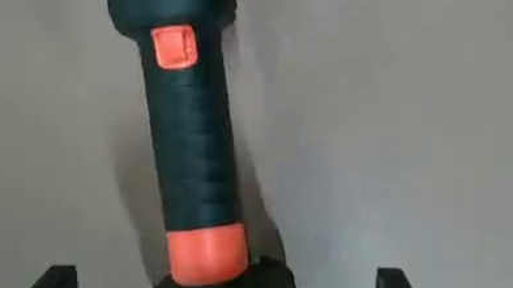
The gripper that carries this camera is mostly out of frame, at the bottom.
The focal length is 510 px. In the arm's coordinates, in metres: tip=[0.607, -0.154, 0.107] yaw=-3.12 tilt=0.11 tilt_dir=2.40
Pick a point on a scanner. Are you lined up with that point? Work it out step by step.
Scanner: pixel (196, 181)
Going straight down, the gripper lands at: (229, 220)
Offset right in the image ≈ -0.012 m
Offset up in the image ≈ 0.016 m
Image right, in the arm's axes = (cos(yaw), sin(yaw)) = (cos(-3.12), sin(-3.12)) = (-1.000, -0.022)
Image up, in the arm's axes = (-sin(yaw), cos(yaw)) = (0.022, -1.000)
Move = offset right * image right + offset up * image up = -0.012 * (-1.000, -0.022) + 0.016 * (0.022, -1.000) = (0.012, -0.016) m
New position = tip + move = (0.607, -0.154) + (0.012, -0.016) = (0.619, -0.170) m
Length of the move = sqrt(0.012^2 + (-0.016)^2) = 0.02000 m
Lined up (within 0.02 m)? 0.02000 >= 0.02, so no
